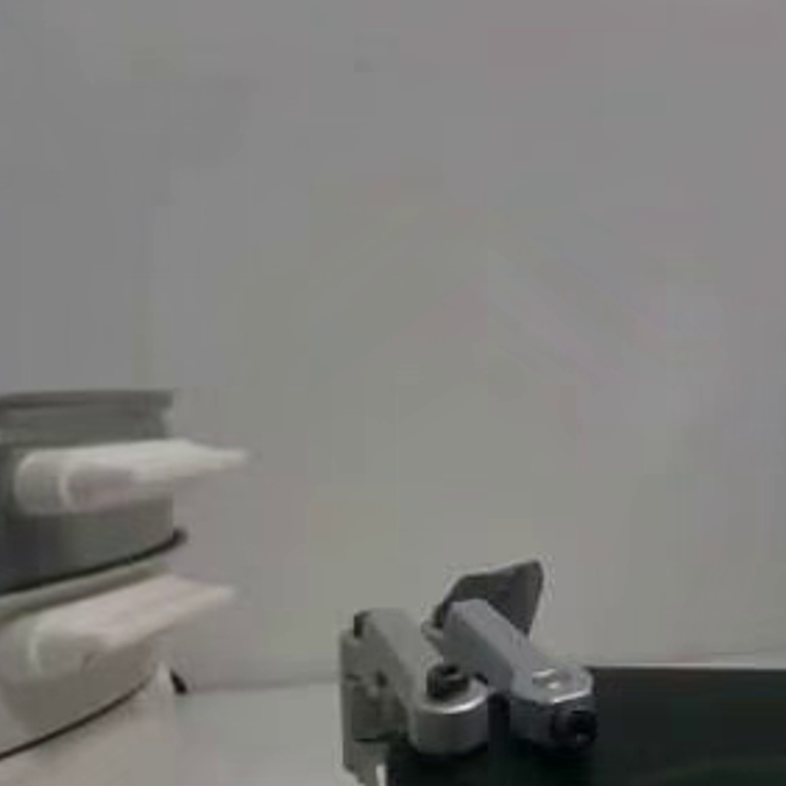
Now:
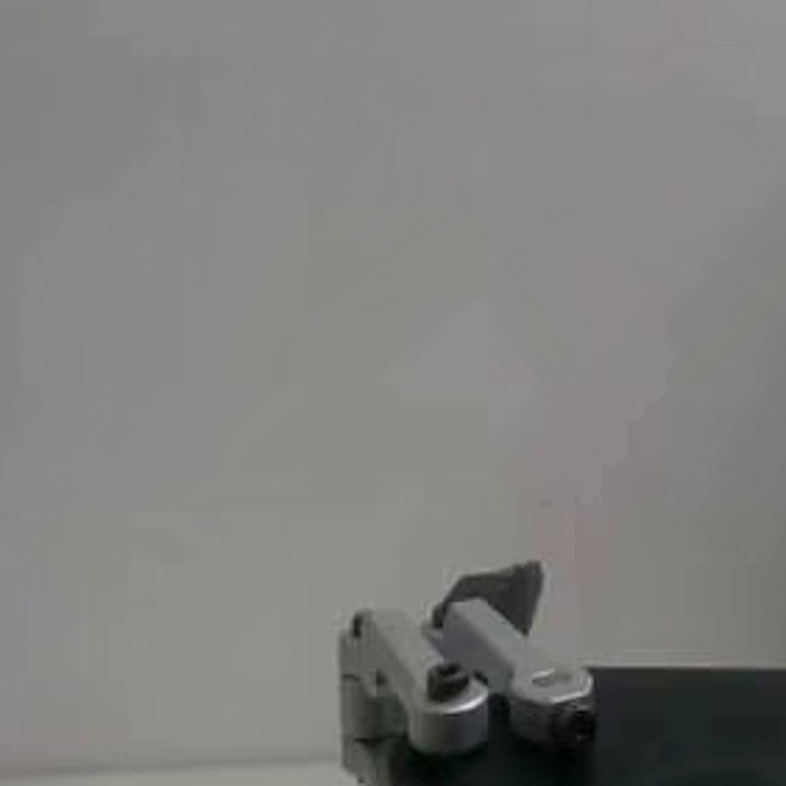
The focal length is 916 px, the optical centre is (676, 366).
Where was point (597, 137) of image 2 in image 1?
[783, 59]
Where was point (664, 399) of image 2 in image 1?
out of view
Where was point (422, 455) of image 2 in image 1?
[648, 388]
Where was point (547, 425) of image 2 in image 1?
[762, 349]
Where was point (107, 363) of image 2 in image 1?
[372, 331]
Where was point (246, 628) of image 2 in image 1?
[514, 553]
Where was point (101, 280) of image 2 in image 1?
[358, 258]
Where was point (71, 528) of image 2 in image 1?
[363, 475]
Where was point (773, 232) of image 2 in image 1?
out of view
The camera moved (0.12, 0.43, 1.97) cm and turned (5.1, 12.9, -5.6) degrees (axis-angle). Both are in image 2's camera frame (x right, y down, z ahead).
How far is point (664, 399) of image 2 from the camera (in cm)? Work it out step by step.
Match in image 1: out of view, so can't triangulate
Depth ≈ 70.0 cm
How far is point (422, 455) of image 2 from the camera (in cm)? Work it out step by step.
Match in image 1: (648, 388)
Lens distortion: small
Corrected for the turn = (648, 388) rotated by (-5.1, -12.9, 5.6) degrees = (430, 459)
Shift in x = 430 − 422 = 8 px, too small to triangulate
Depth ≈ 64.9 cm
